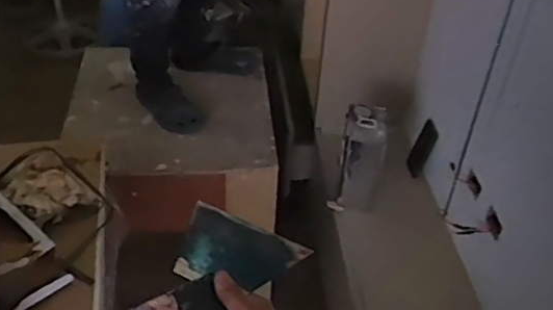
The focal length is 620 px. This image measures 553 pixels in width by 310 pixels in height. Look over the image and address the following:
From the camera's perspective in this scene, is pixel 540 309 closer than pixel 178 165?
Yes

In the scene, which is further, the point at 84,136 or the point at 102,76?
the point at 102,76

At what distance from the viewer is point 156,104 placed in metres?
1.705

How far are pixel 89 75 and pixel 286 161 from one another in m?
0.748

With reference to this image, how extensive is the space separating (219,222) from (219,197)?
3.214ft

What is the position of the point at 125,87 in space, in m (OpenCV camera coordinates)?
(-0.458, -0.203, 1.875)

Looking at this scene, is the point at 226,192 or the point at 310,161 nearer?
the point at 226,192

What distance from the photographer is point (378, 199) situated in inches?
69.95

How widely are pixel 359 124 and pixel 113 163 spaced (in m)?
0.639

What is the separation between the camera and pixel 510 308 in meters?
1.483

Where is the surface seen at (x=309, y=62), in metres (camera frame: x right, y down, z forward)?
(0.118, -0.333, 2.236)

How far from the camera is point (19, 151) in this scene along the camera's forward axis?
4.231ft

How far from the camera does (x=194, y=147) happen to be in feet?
5.564

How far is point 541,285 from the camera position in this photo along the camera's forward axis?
4.645 feet

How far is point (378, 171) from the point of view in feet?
5.793

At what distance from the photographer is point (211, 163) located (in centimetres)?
166.1

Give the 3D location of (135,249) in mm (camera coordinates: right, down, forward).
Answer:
(-443, 296, 1955)

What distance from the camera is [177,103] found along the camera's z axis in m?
1.680

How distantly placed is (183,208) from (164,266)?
1.309 ft

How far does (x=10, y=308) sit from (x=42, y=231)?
0.144 metres

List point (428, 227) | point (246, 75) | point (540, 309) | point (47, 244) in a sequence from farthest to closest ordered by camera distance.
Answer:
1. point (246, 75)
2. point (428, 227)
3. point (540, 309)
4. point (47, 244)

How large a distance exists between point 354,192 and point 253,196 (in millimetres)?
290

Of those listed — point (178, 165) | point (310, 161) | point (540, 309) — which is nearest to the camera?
point (540, 309)
